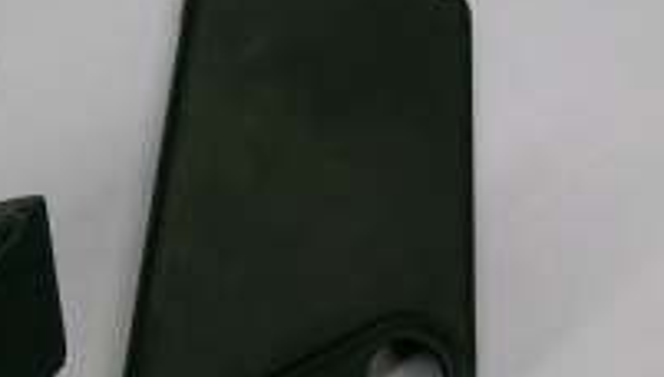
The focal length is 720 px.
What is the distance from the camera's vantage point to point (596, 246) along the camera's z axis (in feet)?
0.627

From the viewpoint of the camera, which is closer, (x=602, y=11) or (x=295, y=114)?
(x=295, y=114)

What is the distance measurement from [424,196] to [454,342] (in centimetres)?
3.7

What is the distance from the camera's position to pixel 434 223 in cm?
17.4

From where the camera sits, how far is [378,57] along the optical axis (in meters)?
0.190

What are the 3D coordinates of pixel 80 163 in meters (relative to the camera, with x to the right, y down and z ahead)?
(-0.060, -0.006, 0.176)

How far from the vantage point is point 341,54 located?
188 mm

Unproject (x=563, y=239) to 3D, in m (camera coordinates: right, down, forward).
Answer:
(0.062, 0.014, 0.190)

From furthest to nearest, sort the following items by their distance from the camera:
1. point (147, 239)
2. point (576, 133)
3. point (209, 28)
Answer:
point (576, 133) > point (209, 28) > point (147, 239)

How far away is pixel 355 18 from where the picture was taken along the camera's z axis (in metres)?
0.193

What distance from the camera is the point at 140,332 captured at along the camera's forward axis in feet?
0.502

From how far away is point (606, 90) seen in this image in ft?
0.696

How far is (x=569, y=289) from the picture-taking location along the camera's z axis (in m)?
0.185

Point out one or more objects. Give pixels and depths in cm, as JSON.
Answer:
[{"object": "black phone case", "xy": [298, 272], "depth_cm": 16.3}]

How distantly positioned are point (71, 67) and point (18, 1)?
0.92 inches

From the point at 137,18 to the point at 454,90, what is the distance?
0.086 meters

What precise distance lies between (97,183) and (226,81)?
40 millimetres
